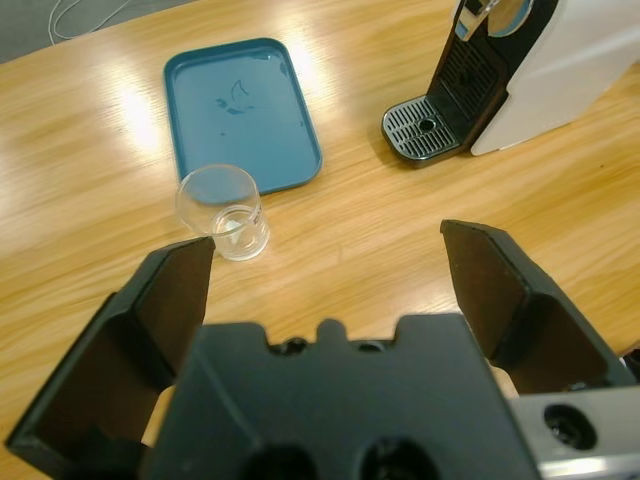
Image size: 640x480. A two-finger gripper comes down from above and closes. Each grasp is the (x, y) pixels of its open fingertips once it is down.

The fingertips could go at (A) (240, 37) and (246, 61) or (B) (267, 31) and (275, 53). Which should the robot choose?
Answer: A

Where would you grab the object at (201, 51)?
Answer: [[292, 106], [312, 102]]

